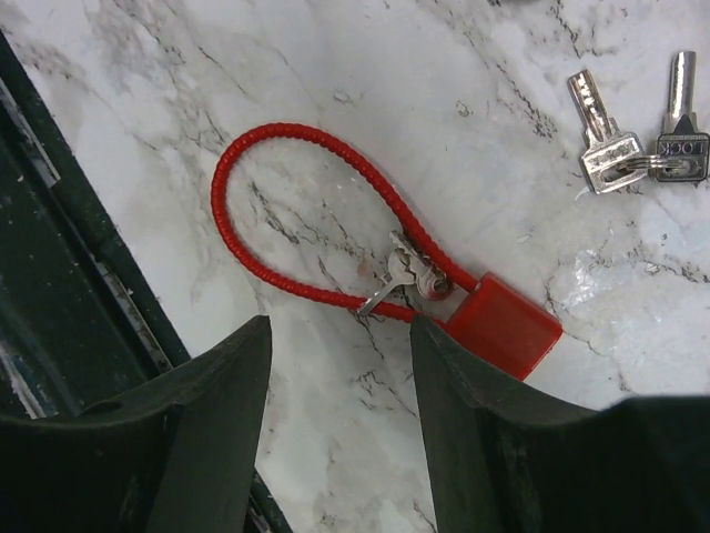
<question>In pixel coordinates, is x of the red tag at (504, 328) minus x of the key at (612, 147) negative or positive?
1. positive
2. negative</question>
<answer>2. negative</answer>
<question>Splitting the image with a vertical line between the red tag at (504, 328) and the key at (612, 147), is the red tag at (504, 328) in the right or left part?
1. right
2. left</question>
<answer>2. left</answer>
